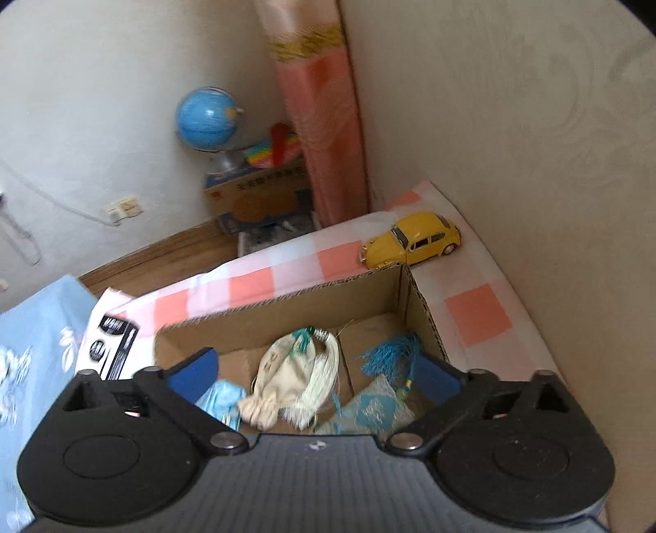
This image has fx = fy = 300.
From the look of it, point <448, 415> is 6.4 cm from the camera.
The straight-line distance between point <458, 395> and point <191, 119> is 90.8 cm.
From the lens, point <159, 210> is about 112.6 cm away.
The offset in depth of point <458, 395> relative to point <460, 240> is -24.6 cm.
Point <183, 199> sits 111.5 cm from the camera.
